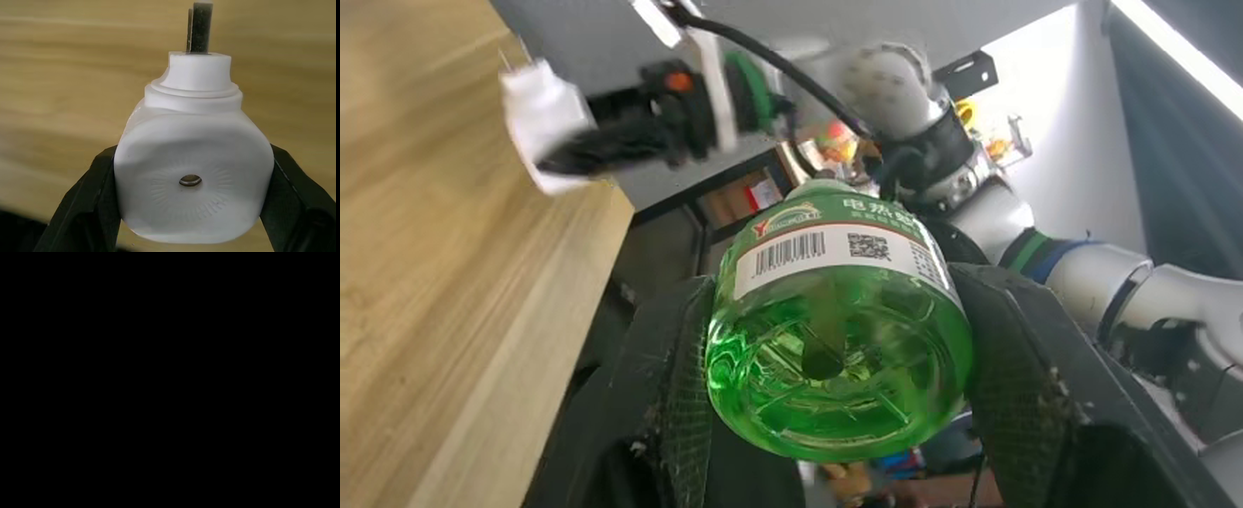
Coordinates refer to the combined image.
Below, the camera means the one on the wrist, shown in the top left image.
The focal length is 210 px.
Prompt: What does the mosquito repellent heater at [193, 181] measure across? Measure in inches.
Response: About 2.1in, judging by the image.

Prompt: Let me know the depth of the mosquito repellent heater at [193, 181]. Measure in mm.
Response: Around 75mm.

